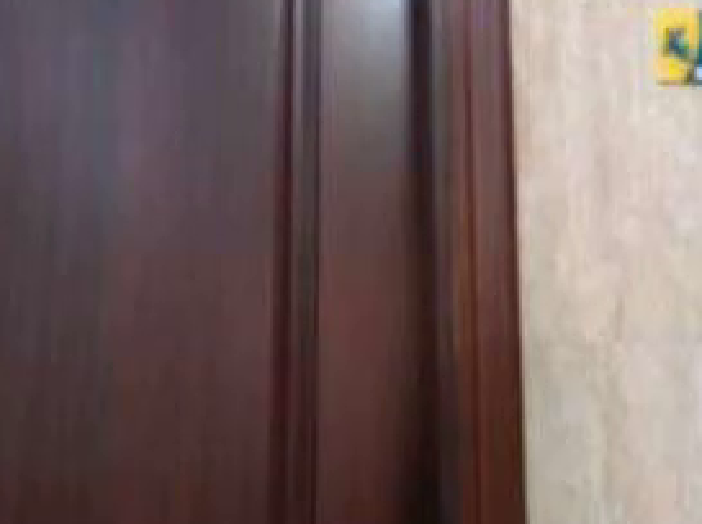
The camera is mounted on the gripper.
**Question:** For this image, is point [50, 217] less than 80 inches away from the camera? Answer yes or no.
**Answer:** yes

**Question:** What is the distance between the camera and point [510, 494]? A rough figure will do.
**Answer:** 29 inches

**Question:** Could you estimate how far point [677, 299] is from the camera? A rough figure will do.
**Answer:** 32 inches

